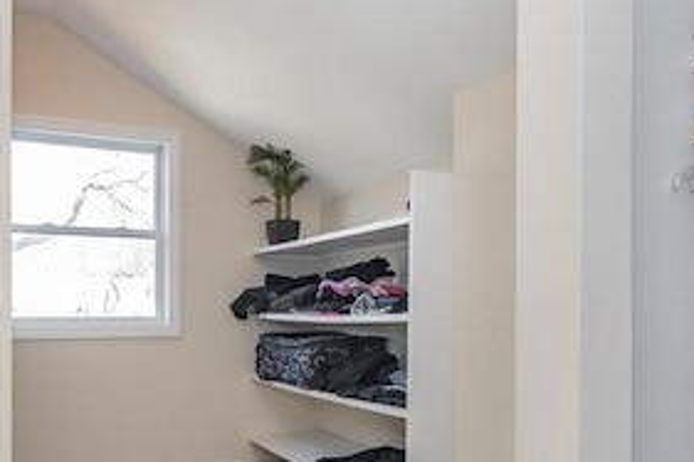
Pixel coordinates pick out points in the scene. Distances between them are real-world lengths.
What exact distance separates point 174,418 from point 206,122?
161 cm

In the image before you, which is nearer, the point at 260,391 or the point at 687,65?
the point at 687,65

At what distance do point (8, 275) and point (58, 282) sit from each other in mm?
1552

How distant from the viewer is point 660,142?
4.79 feet

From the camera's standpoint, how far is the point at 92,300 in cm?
402

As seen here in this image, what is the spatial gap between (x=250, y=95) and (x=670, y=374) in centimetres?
252

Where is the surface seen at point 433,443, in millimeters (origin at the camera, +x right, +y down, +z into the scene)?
(316, 773, 2628)

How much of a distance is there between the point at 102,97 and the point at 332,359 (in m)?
1.84

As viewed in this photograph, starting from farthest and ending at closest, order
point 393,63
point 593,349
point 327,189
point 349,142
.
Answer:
1. point 327,189
2. point 349,142
3. point 393,63
4. point 593,349

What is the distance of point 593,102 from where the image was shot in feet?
4.34

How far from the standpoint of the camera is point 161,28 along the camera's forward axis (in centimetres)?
339

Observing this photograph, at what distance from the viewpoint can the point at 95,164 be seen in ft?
13.5

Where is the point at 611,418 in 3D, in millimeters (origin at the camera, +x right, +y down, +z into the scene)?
(478, 339, 1291)

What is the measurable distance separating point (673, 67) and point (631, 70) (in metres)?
0.17

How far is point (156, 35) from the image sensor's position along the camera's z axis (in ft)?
11.4

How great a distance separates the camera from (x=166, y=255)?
4.14m

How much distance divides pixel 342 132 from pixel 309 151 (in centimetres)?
44

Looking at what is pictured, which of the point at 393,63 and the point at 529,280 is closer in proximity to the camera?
the point at 529,280

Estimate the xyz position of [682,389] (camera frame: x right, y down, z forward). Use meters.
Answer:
(0.68, 0.32, 1.45)

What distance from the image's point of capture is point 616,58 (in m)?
1.35

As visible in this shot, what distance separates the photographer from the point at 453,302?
270 centimetres

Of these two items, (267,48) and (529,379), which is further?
(267,48)

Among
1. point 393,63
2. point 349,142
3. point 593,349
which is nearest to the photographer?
point 593,349
